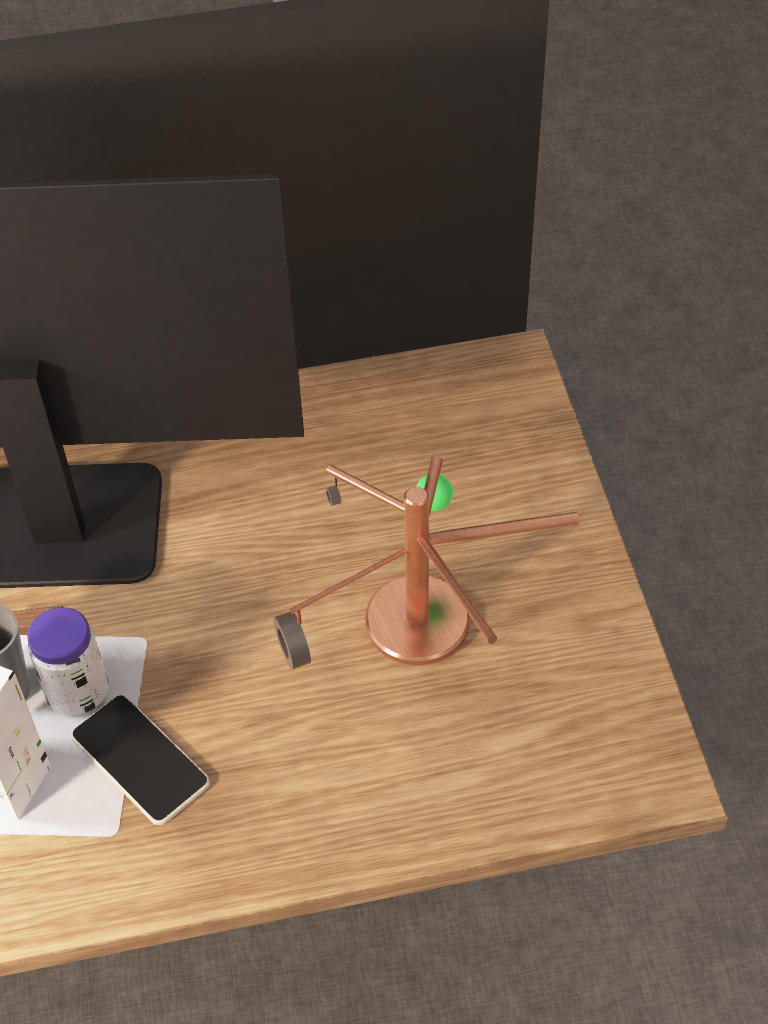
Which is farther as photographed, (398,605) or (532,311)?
(532,311)

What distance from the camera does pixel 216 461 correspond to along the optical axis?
1847 millimetres

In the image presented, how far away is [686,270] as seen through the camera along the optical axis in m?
3.230

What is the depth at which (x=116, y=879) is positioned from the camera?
5.000ft

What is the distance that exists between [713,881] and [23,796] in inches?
48.90

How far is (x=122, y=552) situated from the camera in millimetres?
1755

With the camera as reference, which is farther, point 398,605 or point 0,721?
point 398,605

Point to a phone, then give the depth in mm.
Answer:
(140, 759), 1594 mm

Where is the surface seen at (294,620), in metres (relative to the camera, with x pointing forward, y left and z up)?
(1.530, 0.087, -0.106)

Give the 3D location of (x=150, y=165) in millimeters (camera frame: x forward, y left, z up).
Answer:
(1779, 265, 393)

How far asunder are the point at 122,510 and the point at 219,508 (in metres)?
0.110

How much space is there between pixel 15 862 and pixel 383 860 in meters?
0.361

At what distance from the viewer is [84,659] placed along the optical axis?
5.150 feet

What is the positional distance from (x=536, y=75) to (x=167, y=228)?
0.566m

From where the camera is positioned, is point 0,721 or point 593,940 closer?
point 0,721

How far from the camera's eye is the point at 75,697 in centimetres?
160.5

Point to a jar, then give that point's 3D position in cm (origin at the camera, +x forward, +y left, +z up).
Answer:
(67,661), at (155.8, 31.5, -14.9)

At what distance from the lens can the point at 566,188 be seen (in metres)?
3.395

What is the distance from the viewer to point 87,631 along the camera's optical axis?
5.143 ft
